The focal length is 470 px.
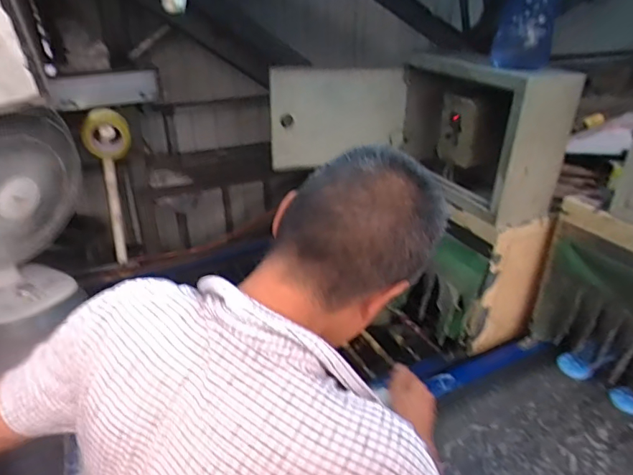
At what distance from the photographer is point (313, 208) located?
0.51 m

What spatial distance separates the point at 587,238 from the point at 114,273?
1437 mm

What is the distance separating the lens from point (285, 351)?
1.537 ft

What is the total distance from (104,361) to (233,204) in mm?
2155

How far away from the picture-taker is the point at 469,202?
1206 millimetres

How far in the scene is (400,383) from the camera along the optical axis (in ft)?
2.95

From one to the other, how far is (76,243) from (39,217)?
0.65m

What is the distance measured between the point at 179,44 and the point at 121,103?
0.67m

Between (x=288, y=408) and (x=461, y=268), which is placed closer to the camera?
(x=288, y=408)

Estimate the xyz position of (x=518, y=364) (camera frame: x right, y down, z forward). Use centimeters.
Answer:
(48.8, 30.6, 114.4)

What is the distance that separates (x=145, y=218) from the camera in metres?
1.69

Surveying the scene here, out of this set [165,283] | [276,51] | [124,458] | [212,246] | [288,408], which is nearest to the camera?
[288,408]

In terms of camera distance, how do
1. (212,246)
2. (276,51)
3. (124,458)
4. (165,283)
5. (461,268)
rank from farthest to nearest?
1. (276,51)
2. (212,246)
3. (461,268)
4. (165,283)
5. (124,458)

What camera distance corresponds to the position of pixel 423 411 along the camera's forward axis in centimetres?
86.1

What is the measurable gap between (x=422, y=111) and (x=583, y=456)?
3.070 ft

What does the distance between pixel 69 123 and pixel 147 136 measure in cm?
89.9

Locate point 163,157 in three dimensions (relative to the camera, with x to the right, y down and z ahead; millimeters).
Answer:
(-748, -391, 2312)

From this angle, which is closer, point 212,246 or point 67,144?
point 67,144

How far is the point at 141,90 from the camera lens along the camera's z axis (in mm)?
1429

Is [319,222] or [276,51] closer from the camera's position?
[319,222]

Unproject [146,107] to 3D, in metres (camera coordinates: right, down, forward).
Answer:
(-0.762, -0.579, 2.116)

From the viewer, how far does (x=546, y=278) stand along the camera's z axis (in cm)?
128.4

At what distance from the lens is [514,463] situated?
89.6cm
